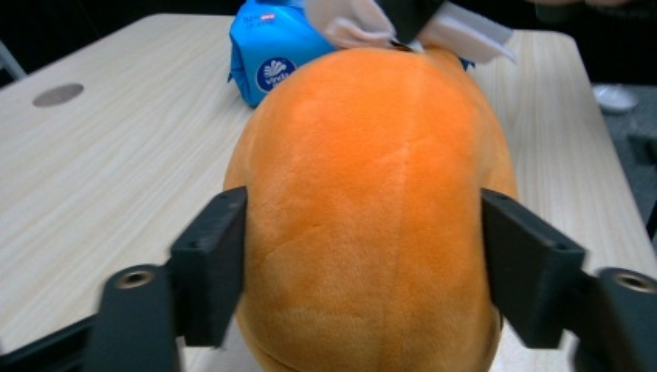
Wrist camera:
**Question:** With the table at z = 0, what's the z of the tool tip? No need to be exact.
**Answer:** The tips are 8 cm up.

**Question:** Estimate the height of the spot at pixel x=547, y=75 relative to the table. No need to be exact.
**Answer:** Its height is 0 cm.

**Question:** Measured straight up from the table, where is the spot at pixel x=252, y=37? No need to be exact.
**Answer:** Its height is 6 cm.

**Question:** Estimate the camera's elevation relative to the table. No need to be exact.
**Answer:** It's 16 cm up.

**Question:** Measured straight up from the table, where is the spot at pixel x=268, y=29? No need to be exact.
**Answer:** It's 7 cm up.

